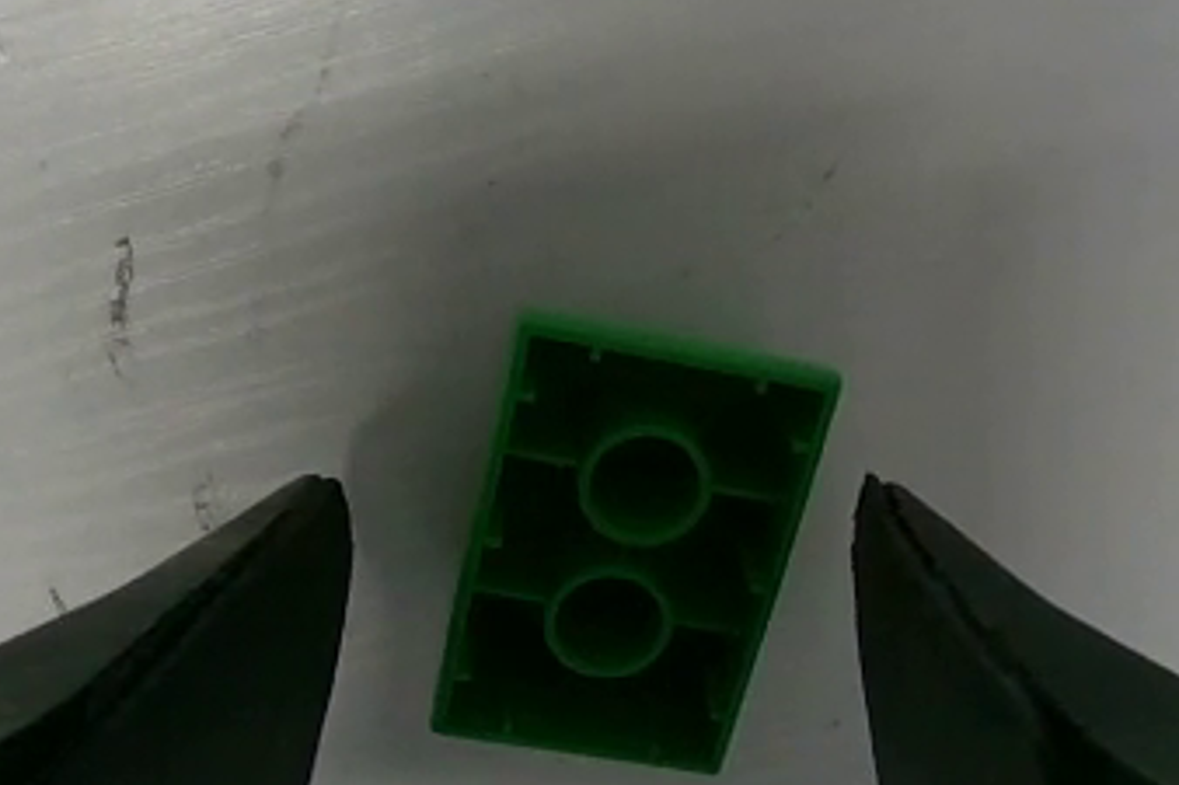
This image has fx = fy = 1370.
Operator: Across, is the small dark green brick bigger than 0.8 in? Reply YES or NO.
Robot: YES
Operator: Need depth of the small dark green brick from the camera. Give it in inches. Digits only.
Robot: 5.5
